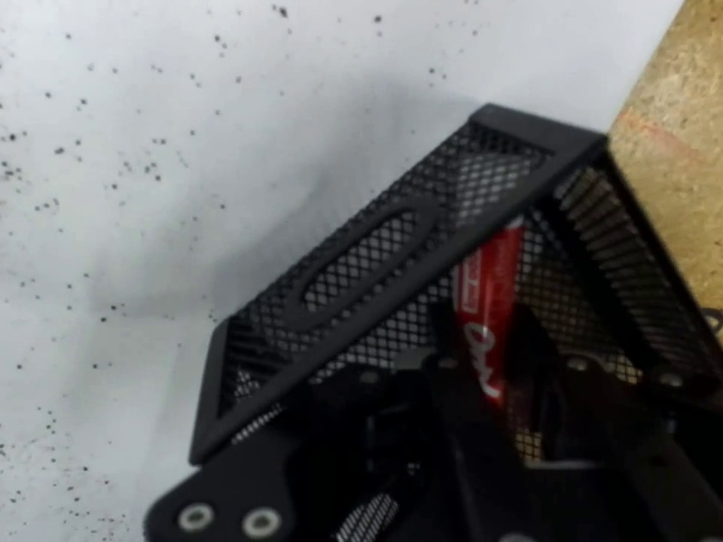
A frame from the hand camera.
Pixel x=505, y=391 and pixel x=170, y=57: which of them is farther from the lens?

Pixel x=505, y=391

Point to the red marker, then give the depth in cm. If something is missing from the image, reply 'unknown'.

x=489, y=287, 14.0 cm

